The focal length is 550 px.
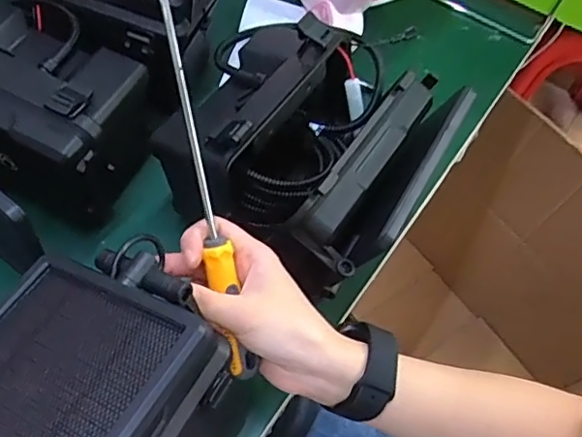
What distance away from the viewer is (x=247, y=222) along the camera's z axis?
438mm

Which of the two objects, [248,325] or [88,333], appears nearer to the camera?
[88,333]

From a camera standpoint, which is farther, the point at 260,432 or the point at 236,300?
the point at 260,432

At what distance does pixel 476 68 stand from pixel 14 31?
0.46 metres

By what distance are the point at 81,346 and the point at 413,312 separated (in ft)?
3.30

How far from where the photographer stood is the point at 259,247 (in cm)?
36.1

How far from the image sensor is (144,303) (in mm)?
273

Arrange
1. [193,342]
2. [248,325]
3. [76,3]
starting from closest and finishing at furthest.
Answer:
1. [193,342]
2. [248,325]
3. [76,3]

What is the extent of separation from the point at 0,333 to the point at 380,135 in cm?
28.5

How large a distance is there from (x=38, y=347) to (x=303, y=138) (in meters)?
0.28

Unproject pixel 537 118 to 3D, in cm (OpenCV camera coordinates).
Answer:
(38.7, -15.2, 95.2)

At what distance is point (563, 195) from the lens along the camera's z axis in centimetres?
106.3

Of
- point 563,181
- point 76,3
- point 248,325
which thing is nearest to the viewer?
point 248,325

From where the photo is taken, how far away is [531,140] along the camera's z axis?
98.1 cm

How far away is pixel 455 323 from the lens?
1.19 metres

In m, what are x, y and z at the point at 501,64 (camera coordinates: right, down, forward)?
(0.221, -0.161, 0.645)

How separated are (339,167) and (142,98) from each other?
203mm

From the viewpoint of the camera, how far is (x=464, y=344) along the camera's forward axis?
1.18 m

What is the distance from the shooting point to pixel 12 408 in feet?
0.79

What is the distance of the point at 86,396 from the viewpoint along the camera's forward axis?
24.3 centimetres

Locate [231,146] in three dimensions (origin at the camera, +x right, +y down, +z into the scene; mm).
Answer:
(-42, -47, 381)

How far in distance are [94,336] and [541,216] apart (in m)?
1.01

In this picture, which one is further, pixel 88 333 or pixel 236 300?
pixel 236 300
